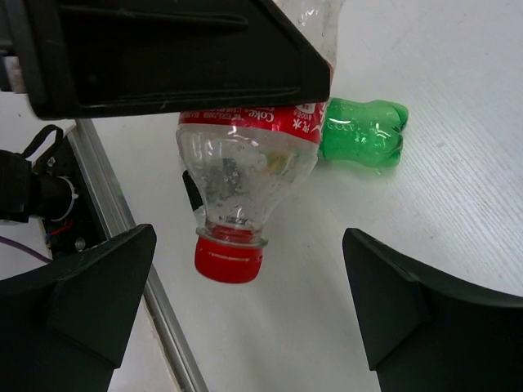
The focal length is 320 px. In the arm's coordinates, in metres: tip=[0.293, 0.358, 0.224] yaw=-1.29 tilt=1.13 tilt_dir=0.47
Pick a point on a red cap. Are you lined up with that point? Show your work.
Red cap: at (224, 263)
Where the gripper would land, going straight down: (248, 236)
Error right in the image ~ -0.008 m
Error up in the image ~ -0.013 m
Image right, in the arm's axes = (cos(yaw), sin(yaw)) = (cos(-1.29), sin(-1.29)) = (0.277, -0.961)
Image up, in the arm's axes = (-sin(yaw), cos(yaw)) = (0.961, 0.277)
Move = error right * image right + error up * image up = -0.008 * (0.277, -0.961) + (-0.013) * (0.961, 0.277) = (-0.015, 0.004) m
New position = tip + move = (0.293, 0.358) + (-0.015, 0.004) = (0.278, 0.362) m
Distance to move = sqrt((-0.015)**2 + 0.004**2) = 0.016 m
Lined up (within 0.02 m)? 0.016 < 0.02, so yes
